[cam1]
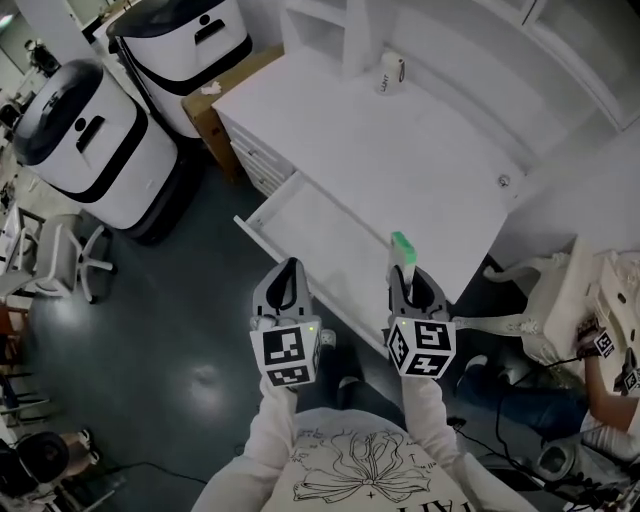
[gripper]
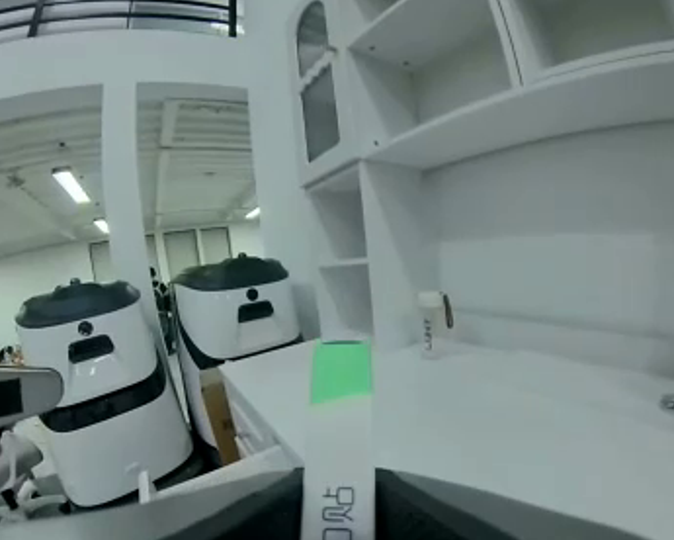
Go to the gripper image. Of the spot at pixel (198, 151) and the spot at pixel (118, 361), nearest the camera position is the spot at pixel (118, 361).
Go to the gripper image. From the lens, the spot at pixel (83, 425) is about 798 mm away.
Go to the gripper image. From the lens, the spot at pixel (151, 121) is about 2561 mm away.
